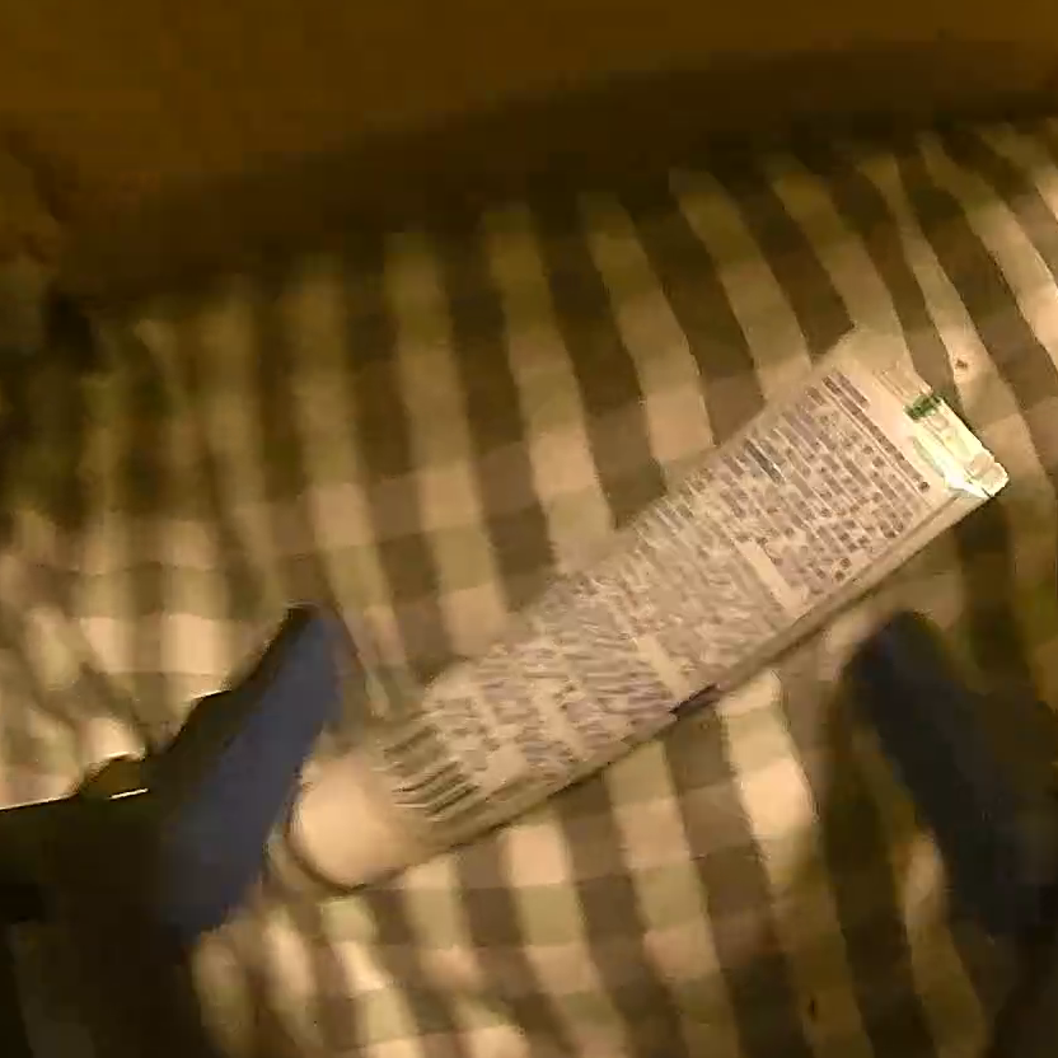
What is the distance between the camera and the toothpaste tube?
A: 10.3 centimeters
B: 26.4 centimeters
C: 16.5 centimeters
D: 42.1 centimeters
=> A
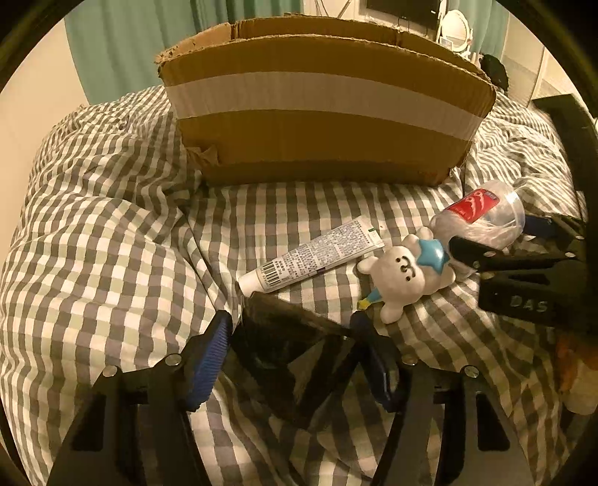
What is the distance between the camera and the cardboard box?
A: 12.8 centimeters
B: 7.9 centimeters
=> A
